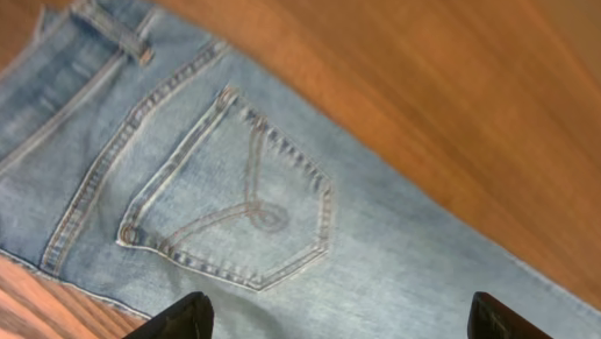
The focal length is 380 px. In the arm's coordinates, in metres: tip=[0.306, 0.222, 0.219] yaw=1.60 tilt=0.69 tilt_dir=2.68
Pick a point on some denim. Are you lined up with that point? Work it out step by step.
Denim: at (170, 183)
Spot straight below the gripper: (238, 252)
Offset right in the image ≈ -0.054 m
Offset up in the image ≈ 0.055 m
Image right, in the arm's axes = (cos(yaw), sin(yaw)) = (cos(1.60), sin(1.60)) = (-0.029, 1.000)
Image up, in the arm's axes = (-sin(yaw), cos(yaw)) = (-1.000, -0.029)
Move = offset right · image right + offset up · image up = -0.054 · (-0.029, 1.000) + 0.055 · (-1.000, -0.029) = (-0.053, -0.056) m
New position = tip + move = (0.306, 0.222) + (-0.053, -0.056) = (0.253, 0.166) m
Distance to move = √((-0.053)² + (-0.056)²) = 0.077 m
Lined up (within 0.02 m)? 0.077 ≥ 0.02, so no
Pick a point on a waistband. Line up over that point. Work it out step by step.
Waistband: at (94, 37)
Spot straight below the gripper: (238, 252)
Offset right in the image ≈ -0.115 m
Offset up in the image ≈ 0.163 m
Image right, in the arm's axes = (cos(yaw), sin(yaw)) = (cos(1.60), sin(1.60)) = (-0.029, 1.000)
Image up, in the arm's axes = (-sin(yaw), cos(yaw)) = (-1.000, -0.029)
Move = offset right · image right + offset up · image up = -0.115 · (-0.029, 1.000) + 0.163 · (-1.000, -0.029) = (-0.160, -0.120) m
New position = tip + move = (0.306, 0.222) + (-0.160, -0.120) = (0.146, 0.102) m
Distance to move = √((-0.160)² + (-0.120)²) = 0.200 m
Lined up before moving (within 0.02 m)? 0.200 ≥ 0.02, so no
